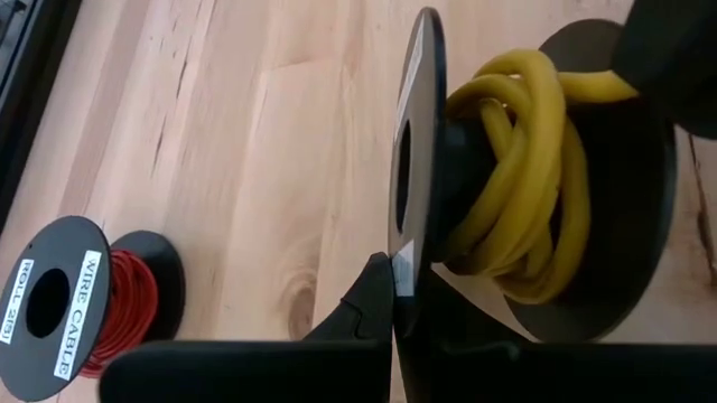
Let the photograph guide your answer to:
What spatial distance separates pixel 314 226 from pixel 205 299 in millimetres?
57

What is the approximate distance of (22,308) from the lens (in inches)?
5.52

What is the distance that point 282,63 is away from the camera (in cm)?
17.0

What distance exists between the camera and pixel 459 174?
0.284 ft

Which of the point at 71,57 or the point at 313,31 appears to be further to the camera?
the point at 71,57

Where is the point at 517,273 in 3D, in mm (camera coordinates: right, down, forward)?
(38, 17, 88)

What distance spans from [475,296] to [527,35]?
9.2 cm

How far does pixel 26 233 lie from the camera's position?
213 mm

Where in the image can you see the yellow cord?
(518, 168)

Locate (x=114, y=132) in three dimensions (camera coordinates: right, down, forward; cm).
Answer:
(-14.2, -4.2, 20.7)

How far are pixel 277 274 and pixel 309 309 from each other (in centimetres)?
2.0

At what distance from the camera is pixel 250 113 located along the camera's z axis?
0.553 ft

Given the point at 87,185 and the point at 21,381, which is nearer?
the point at 21,381

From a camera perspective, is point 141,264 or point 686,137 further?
point 141,264

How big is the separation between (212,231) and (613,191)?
0.144 m

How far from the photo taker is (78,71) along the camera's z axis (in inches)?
9.55

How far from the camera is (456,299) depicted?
0.241ft

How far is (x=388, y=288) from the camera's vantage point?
0.260 ft
